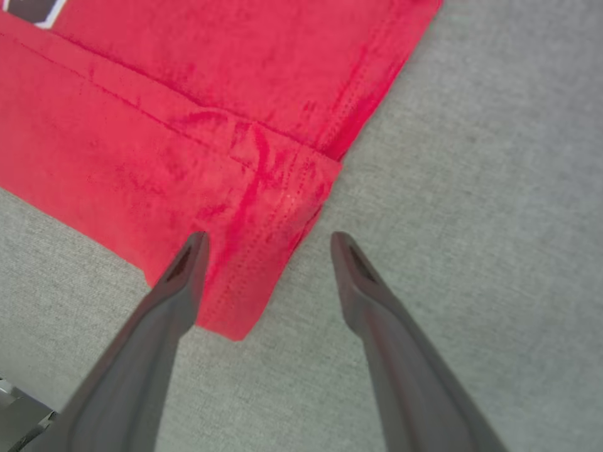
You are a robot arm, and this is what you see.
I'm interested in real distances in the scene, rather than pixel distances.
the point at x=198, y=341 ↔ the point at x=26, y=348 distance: 10.4 cm
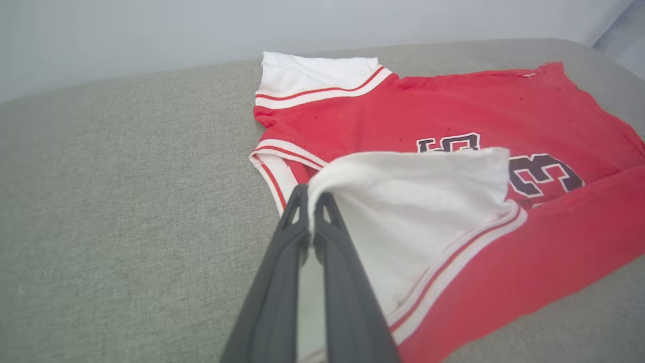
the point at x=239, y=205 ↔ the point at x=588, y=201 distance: 31.8 cm
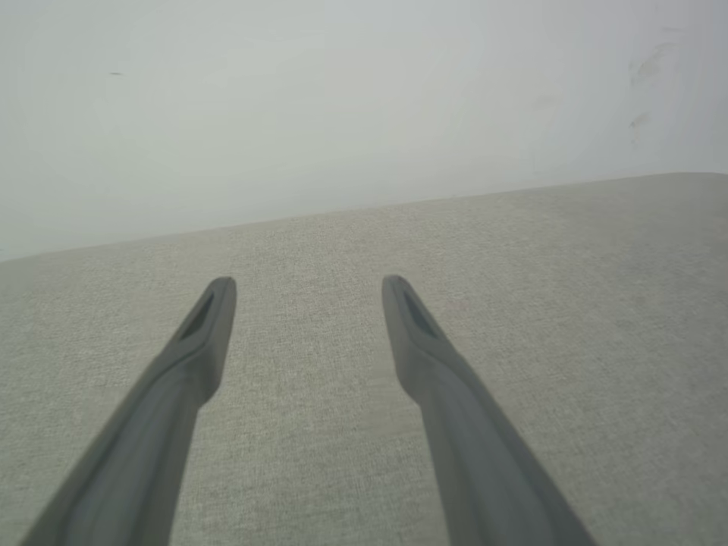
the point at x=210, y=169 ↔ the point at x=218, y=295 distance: 53.4 cm
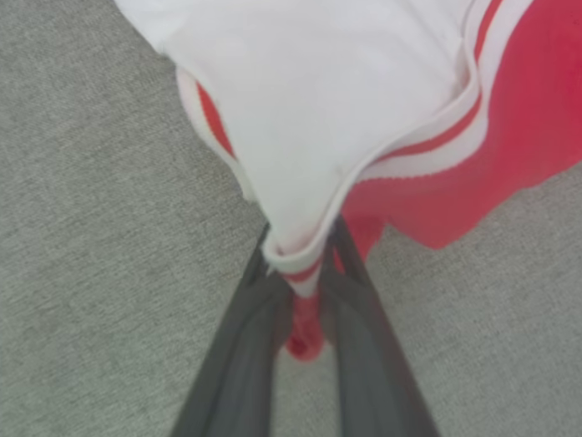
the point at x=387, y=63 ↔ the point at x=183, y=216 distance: 8.9 cm
